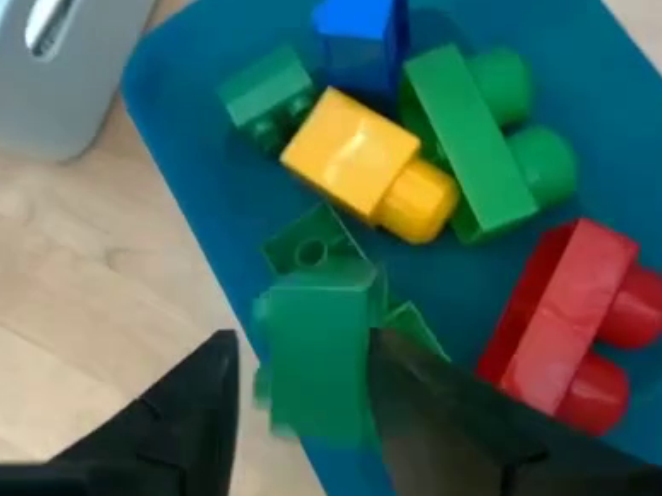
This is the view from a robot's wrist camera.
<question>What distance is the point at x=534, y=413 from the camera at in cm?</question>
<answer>7.3 cm.</answer>
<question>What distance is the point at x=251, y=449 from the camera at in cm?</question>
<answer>21.7 cm.</answer>
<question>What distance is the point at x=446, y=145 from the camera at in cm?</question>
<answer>18.6 cm.</answer>
